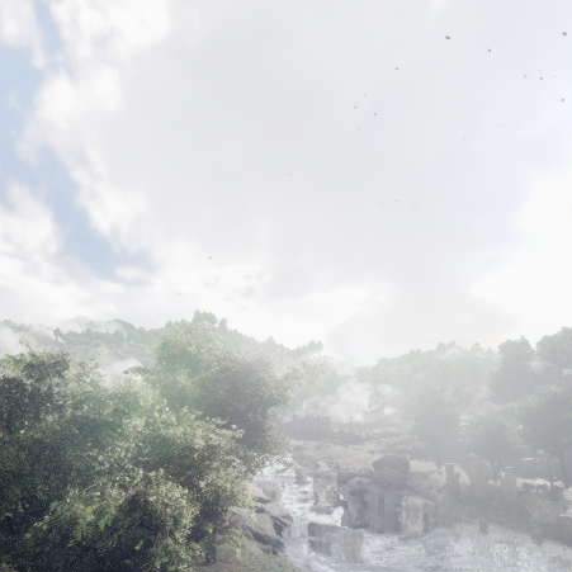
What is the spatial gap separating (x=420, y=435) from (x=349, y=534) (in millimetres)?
29318

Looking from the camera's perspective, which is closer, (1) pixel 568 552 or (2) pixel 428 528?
(1) pixel 568 552

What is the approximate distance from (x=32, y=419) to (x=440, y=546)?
138 feet

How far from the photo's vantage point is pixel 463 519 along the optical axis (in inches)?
1578

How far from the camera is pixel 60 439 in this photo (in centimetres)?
787

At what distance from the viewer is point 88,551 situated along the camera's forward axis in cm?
766

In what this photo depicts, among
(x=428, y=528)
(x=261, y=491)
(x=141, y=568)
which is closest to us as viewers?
(x=141, y=568)

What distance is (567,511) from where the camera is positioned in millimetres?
34013

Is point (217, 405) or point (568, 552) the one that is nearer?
point (217, 405)

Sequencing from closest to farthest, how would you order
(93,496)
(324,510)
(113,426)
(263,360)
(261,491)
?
(93,496)
(113,426)
(263,360)
(261,491)
(324,510)

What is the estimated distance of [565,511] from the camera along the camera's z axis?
36027 millimetres

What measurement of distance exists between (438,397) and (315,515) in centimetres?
2826

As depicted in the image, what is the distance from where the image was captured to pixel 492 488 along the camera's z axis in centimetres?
4471

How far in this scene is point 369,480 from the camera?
175 feet

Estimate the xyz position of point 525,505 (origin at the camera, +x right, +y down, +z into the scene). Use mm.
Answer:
(24735, 22828, 37484)

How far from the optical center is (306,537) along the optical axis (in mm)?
37764

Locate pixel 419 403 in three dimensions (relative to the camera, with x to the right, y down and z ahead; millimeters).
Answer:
(22061, 19866, 63083)

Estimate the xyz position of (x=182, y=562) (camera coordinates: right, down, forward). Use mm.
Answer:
(-2642, 7220, 10090)

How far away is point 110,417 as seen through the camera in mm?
8877

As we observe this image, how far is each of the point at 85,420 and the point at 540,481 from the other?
6257cm

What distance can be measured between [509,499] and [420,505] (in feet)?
31.9

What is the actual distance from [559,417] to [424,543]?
25.8 meters

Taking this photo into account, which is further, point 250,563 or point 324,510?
point 324,510
